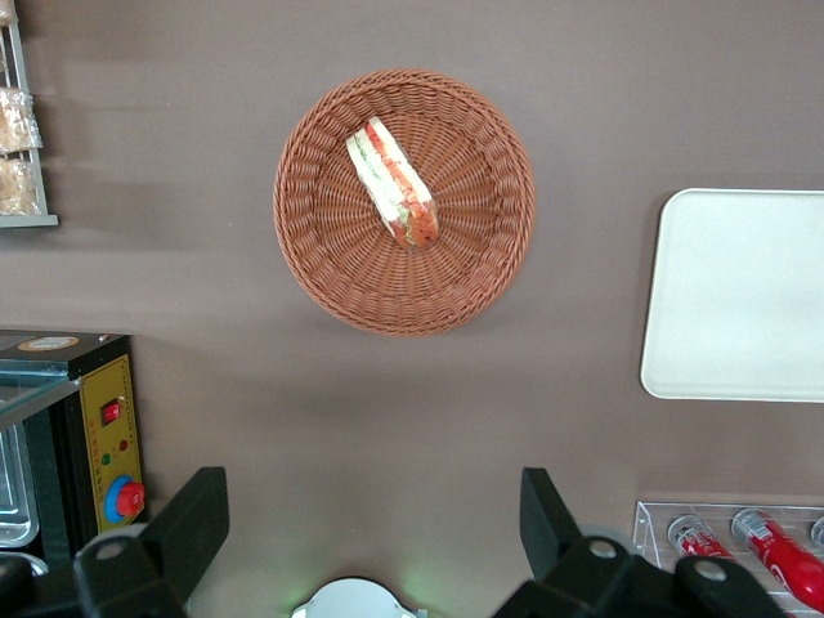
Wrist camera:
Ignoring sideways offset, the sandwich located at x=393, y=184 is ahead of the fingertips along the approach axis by 0.358 m.
